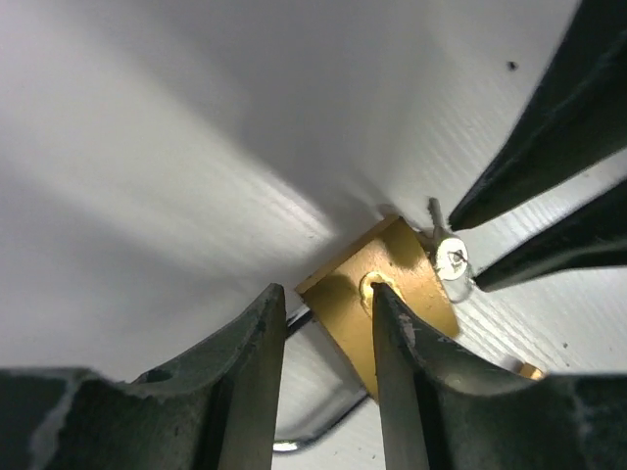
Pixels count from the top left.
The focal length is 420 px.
Prompt: Which is farther away in this picture, point (150, 194) or point (365, 218)?
[1] point (365, 218)
[2] point (150, 194)
Response: [1] point (365, 218)

Prompt: What's farther from the viewpoint: point (47, 309) or point (424, 101)?
[1] point (424, 101)
[2] point (47, 309)
Response: [1] point (424, 101)

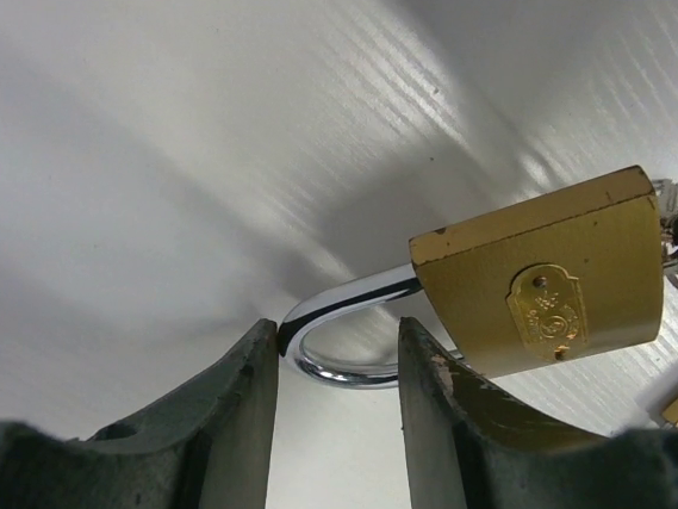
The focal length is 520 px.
Prompt: Which is farther away in this picture, point (449, 283) or point (459, 438)?
[1] point (459, 438)
[2] point (449, 283)
Response: [2] point (449, 283)

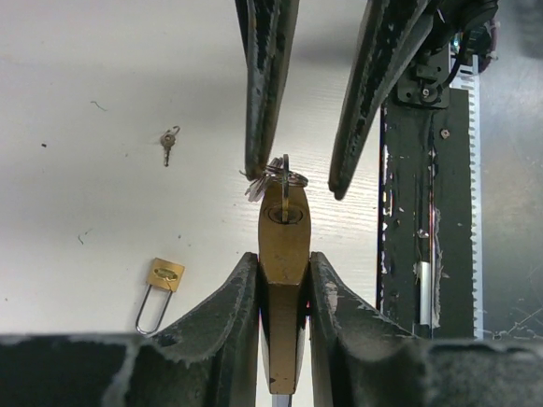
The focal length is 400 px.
Prompt: Which is farther away in this picture, point (141, 404) or point (200, 104)?
[1] point (141, 404)
[2] point (200, 104)
Response: [2] point (200, 104)

